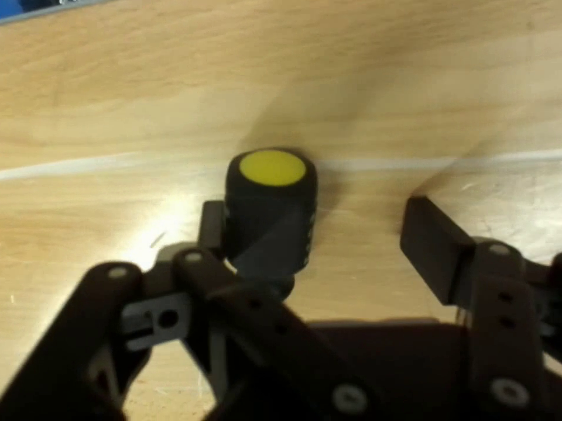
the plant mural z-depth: not in the image
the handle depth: 5.8 in
